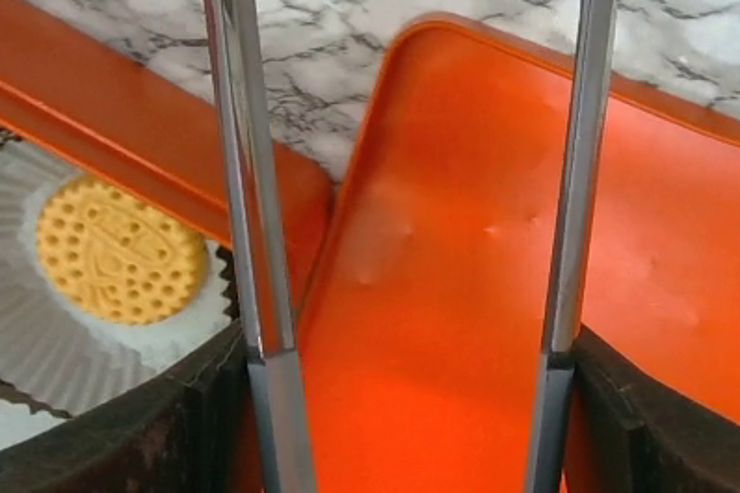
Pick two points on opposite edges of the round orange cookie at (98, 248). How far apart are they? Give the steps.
Real size ≈ 4.8 cm
Opposite edges: (39, 216), (191, 298)
Apparent size = √((191 - 39)² + (298 - 216)²) = 173 px
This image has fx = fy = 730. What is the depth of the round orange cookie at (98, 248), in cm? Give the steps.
Distance = focal length · real size / apparent size = 730 · 4.8 / 173 = 20.3 cm
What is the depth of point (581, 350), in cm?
12.1
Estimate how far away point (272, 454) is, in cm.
11.7
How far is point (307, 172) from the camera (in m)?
0.210
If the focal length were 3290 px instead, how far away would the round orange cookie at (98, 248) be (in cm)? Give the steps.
Distance = focal length · real size / apparent size = 3290 · 4.8 / 173 = 91.3 cm
